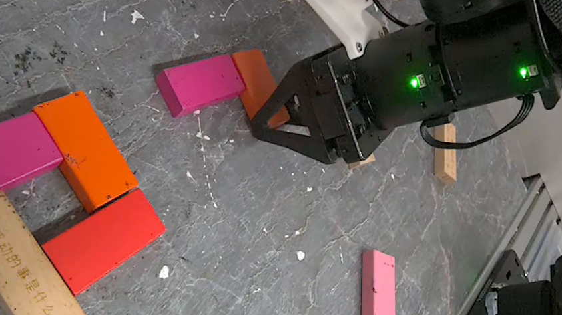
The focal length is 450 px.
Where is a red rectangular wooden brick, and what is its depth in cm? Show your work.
Position in the image: (103, 241)
Endpoints: (89, 216), (121, 263)
Size in the image = sqrt((121 - 89)^2 + (263 - 216)^2) = 57 px
True size: about 2.9 cm
Distance from the camera = focal length * true size / size in the image = 450 * 2.9 / 57 = 22.9 cm
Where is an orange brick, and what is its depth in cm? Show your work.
Position in the image: (98, 175)
Endpoints: (64, 160), (108, 134)
Size in the image = sqrt((108 - 64)^2 + (160 - 134)^2) = 51 px
True size: about 2.6 cm
Distance from the camera = focal length * true size / size in the image = 450 * 2.6 / 51 = 22.9 cm
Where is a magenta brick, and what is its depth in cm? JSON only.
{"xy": [10, 152], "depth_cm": 22.0}
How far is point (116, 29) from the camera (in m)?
0.293
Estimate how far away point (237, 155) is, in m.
0.330
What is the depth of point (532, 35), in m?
0.227
